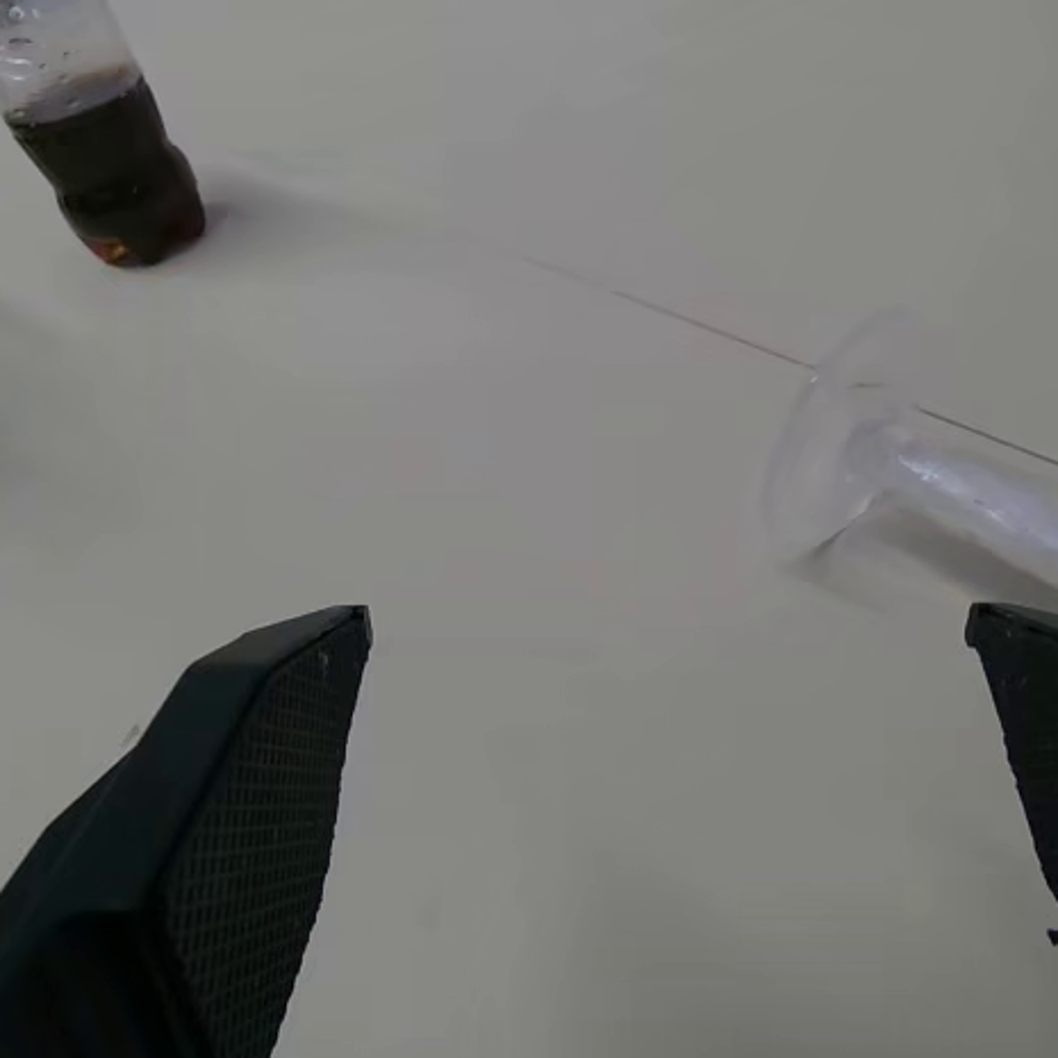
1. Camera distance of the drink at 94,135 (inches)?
Around 14.6 inches.
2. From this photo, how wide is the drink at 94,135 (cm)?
Around 5.4 centimeters.
